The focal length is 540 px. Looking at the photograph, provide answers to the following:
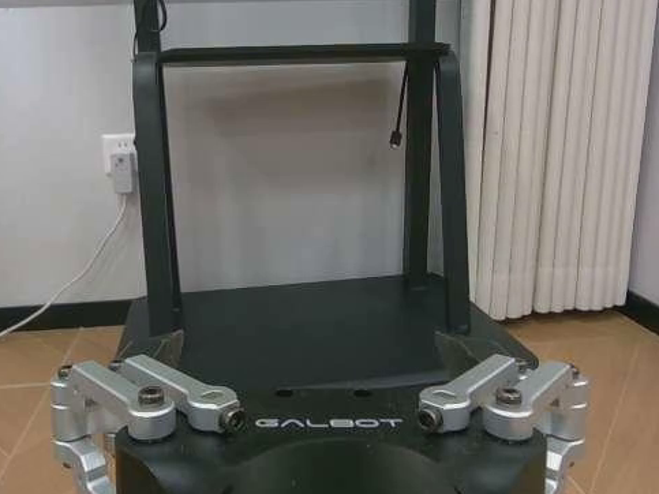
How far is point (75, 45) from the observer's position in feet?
3.264

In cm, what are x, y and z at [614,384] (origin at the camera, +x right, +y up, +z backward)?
(50.2, -24.2, -99.8)

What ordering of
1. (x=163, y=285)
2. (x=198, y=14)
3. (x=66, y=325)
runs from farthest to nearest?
1. (x=66, y=325)
2. (x=198, y=14)
3. (x=163, y=285)

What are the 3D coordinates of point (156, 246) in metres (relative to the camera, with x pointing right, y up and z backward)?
(-0.281, 0.001, -0.846)

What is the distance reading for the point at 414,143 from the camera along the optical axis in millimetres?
1077

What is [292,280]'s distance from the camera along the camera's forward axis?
1229 mm

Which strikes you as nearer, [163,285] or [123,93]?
[163,285]

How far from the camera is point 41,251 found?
1.106 metres

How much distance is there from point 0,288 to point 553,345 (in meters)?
1.174

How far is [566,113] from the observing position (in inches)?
42.56

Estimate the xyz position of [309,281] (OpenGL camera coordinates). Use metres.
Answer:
(-0.050, -0.080, -1.245)

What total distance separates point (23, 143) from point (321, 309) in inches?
27.40

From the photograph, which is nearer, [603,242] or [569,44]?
[569,44]

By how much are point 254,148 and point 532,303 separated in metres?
0.689

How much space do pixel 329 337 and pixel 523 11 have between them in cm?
70.2

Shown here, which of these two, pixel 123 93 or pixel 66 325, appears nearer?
pixel 123 93

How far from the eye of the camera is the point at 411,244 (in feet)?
3.745

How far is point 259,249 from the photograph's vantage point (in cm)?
119.5

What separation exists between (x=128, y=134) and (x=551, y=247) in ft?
2.996

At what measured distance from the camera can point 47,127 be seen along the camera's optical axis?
103.1 centimetres

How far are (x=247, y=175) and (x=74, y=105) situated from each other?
381mm

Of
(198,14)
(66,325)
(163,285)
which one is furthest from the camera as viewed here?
(66,325)

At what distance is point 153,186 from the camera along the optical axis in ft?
2.738
